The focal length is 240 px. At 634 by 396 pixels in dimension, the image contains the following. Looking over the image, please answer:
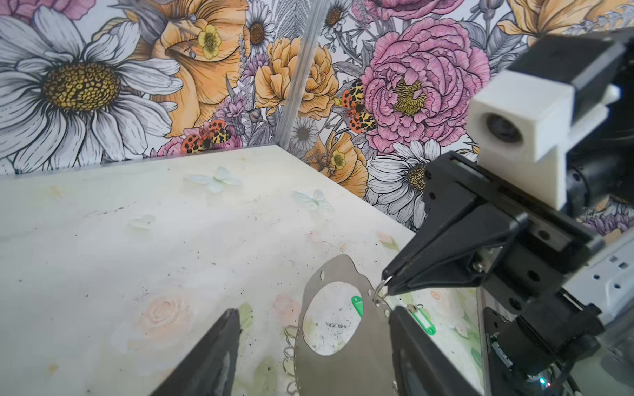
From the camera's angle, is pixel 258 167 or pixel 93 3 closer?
pixel 93 3

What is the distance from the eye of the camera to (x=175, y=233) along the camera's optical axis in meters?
0.388

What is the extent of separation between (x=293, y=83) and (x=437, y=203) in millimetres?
797

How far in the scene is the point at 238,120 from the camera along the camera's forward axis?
2.383ft

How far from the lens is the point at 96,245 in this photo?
324mm

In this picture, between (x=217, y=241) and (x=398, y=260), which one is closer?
(x=398, y=260)

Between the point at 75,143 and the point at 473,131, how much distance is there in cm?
61.7

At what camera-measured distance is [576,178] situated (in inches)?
6.67

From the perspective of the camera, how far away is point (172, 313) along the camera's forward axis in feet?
0.950

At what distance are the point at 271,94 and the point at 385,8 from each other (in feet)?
1.361

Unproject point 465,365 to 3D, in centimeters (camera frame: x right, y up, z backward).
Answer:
(23.0, -24.1, -37.5)

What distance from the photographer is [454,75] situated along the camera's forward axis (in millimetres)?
609

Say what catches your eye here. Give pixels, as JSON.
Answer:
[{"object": "key ring", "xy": [289, 351]}]

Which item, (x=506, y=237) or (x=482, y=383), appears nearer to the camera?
(x=506, y=237)

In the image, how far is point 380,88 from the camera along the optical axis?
2.349 ft

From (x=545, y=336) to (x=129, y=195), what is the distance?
67.7 centimetres

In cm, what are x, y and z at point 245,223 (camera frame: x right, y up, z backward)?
(-13.9, -4.6, -46.6)

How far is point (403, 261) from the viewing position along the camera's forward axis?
15.4 centimetres
